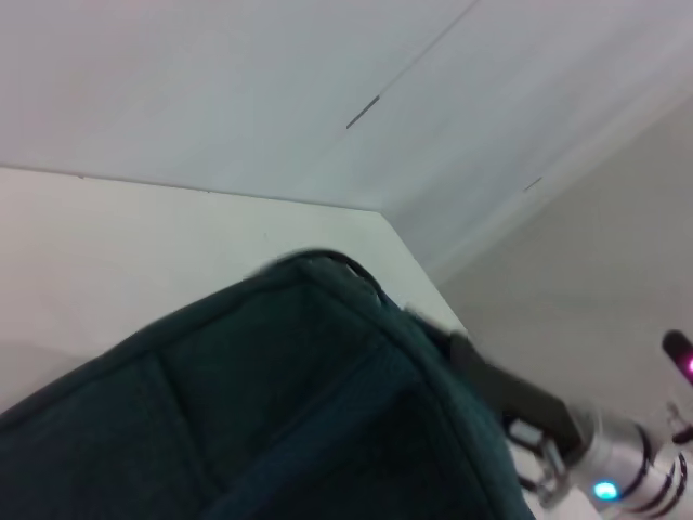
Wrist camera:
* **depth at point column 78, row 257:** 40 centimeters
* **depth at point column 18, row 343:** 33 centimeters
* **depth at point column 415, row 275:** 84 centimeters
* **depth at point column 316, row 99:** 54 centimeters
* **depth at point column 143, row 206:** 49 centimeters
